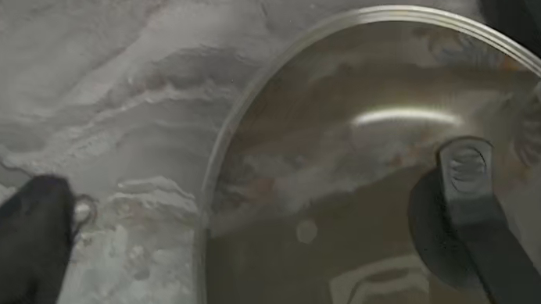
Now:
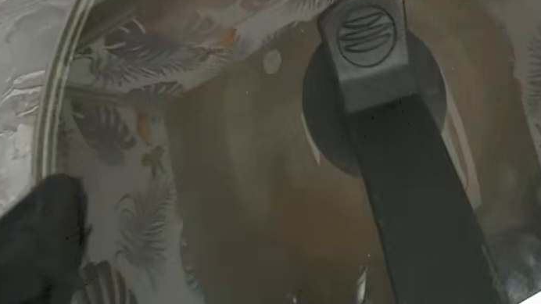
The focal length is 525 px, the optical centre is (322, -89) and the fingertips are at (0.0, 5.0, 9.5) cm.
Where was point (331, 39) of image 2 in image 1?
[444, 167]
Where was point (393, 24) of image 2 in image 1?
[484, 165]
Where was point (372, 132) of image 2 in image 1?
[477, 238]
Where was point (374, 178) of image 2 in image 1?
[486, 273]
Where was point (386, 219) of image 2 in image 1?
[498, 298]
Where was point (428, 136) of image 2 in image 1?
[513, 246]
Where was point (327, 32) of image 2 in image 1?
[442, 161]
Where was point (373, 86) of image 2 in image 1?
[469, 207]
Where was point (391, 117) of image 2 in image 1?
[485, 231]
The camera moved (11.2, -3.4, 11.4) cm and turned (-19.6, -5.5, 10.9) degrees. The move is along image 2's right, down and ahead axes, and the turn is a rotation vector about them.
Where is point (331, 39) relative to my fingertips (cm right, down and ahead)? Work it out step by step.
Same point in image 1: (444, 167)
Lens distortion: small
With the camera's turn undone = (444, 167) rotated by (19.6, 5.5, -10.9) degrees = (512, -55)
Disparity in x = 512 − 331 = 181 px
Pixels from centre = 512 − 322 = 190 px
Depth = (focal length × move right − pixels from centre × move ahead) ÷ disparity = (525 × 11.2 − 190 × 11.4) ÷ 181 = (5880 − 2166) ÷ 181 = 3714 ÷ 181 = 20.5 cm
Right of the camera ≈ 0.4 cm
Down from the camera ≈ 4.7 cm
From the fingertips = (right, down, depth) − fingertips = (0.4, 4.7, 20.5) − (0.0, 5.0, 9.5) = (0.4, -0.3, 11.0) cm
Between the fingers? no
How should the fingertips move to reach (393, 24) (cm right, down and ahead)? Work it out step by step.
Same point in image 1: (484, 165)
Lens distortion: small
With the camera's turn undone = (484, 165) rotated by (19.6, 5.5, -10.9) degrees = (551, -63)
Disparity in x = 551 − 393 = 158 px
Pixels from centre = 551 − 322 = 229 px
Depth = (focal length × move right − pixels from centre × move ahead) ÷ disparity = (525 × 11.2 − 229 × 11.4) ÷ 158 = (5880 − 2610.6) ÷ 158 = 3269.4 ÷ 158 = 20.7 cm
Right of the camera ≈ 2.8 cm
Down from the camera ≈ 4.2 cm
From the fingertips = (right, down, depth) − fingertips = (2.8, 4.2, 20.7) − (0.0, 5.0, 9.5) = (2.8, -0.8, 11.2) cm
Between the fingers? no
